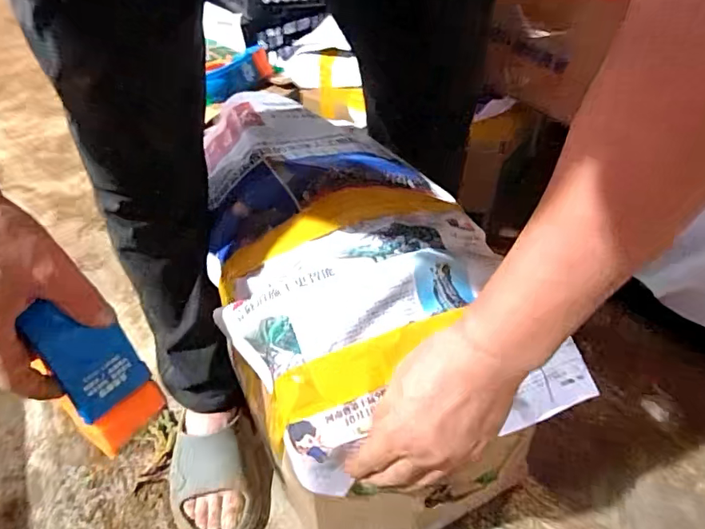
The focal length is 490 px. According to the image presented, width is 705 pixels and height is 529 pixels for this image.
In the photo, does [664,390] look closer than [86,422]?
No

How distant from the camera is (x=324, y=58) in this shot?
0.924m

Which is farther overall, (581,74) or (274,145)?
(581,74)

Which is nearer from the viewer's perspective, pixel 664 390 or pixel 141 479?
pixel 141 479

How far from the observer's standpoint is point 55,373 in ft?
1.174

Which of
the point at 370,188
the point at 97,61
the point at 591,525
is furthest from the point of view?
the point at 591,525

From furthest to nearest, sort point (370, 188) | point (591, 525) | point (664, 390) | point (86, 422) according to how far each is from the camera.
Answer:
point (664, 390), point (591, 525), point (370, 188), point (86, 422)

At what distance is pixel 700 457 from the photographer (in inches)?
26.36

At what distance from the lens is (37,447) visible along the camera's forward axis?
69.5 cm

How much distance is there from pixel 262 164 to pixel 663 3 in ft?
1.321

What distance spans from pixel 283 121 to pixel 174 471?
1.554ft

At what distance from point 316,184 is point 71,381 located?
29.5 centimetres

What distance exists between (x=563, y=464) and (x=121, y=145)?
2.174 ft

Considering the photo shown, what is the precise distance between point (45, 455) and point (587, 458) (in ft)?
2.481

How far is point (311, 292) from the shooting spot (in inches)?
16.69

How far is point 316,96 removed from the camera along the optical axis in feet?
3.478

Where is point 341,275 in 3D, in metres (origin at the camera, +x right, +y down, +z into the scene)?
(-0.010, 0.010, 0.435)

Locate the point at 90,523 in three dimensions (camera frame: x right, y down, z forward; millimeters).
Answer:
(-337, 333, 625)

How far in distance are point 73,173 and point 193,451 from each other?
0.853 m

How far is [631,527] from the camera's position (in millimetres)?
607

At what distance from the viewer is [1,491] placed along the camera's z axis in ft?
2.137

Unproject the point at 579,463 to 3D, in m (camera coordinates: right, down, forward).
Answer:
(0.308, 0.271, 0.660)

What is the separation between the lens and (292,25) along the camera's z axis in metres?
1.279
